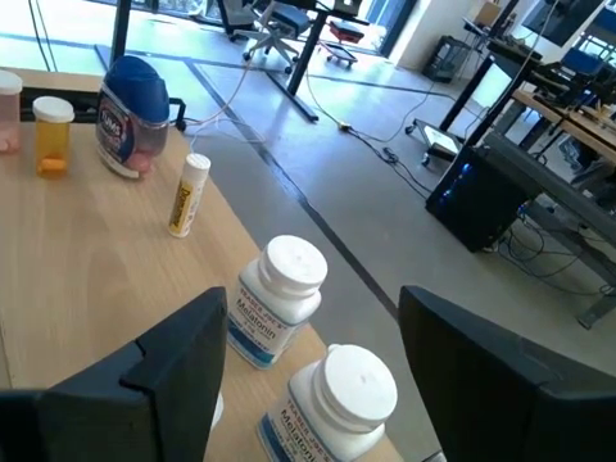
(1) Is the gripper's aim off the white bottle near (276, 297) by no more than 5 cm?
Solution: nope
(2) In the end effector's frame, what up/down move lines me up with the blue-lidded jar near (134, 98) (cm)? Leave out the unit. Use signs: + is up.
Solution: 3.9
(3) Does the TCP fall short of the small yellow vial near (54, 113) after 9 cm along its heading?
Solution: yep
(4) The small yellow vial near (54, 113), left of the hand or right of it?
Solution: left
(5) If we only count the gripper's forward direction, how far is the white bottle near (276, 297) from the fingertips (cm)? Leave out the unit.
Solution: 11.3
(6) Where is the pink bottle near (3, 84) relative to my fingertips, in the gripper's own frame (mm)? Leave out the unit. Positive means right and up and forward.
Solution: (-217, 50, 227)
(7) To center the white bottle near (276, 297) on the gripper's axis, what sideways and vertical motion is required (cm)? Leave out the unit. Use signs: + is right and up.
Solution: (-1.3, -6.3)
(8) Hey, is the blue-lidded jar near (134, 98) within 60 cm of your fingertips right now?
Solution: yep
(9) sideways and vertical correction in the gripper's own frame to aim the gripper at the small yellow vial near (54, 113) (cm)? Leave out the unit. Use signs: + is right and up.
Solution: (-18.0, 2.9)
